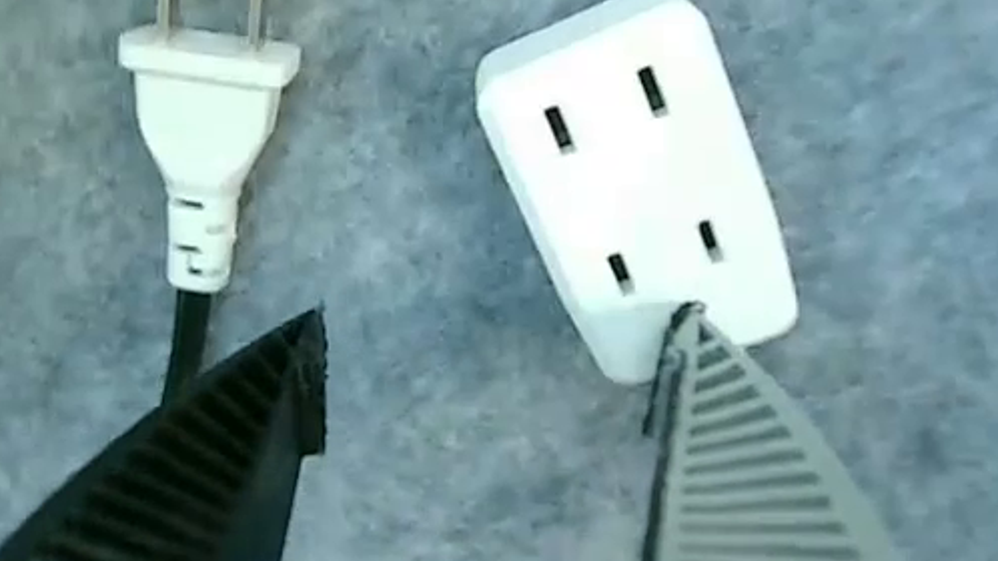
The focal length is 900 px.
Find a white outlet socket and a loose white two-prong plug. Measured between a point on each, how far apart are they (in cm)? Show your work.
White outlet socket: pixel (634, 181), depth ~ 12.5 cm
Loose white two-prong plug: pixel (209, 117), depth ~ 12.3 cm
Difference across the image ~ 5.9 cm
Depth difference = 12.5 - 12.3 = 0.2 cm
Total distance = sqrt(difference across the image**2 + depth difference**2) = sqrt(5.9**2 + 0.2**2) = 5.9 cm
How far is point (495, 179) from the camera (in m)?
0.13
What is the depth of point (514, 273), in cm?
13.2
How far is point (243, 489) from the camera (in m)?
0.10
